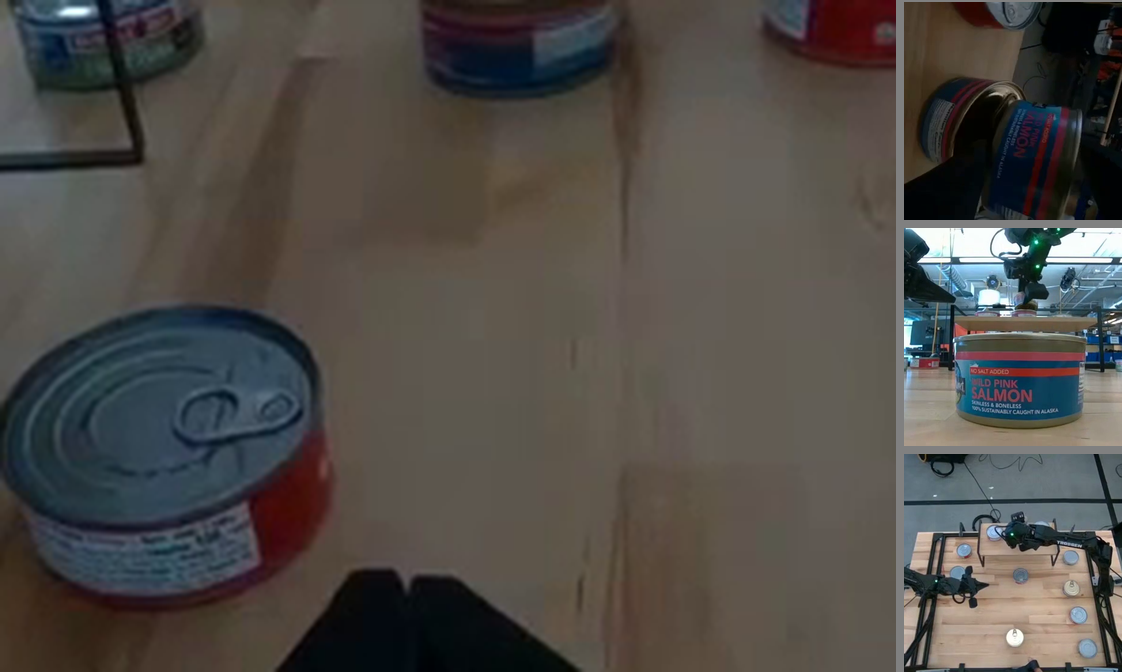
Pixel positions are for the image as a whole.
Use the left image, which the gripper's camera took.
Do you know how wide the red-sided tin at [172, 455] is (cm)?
Best guess: 7.8 centimeters.
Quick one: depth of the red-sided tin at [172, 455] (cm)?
The depth is 30.3 centimeters.
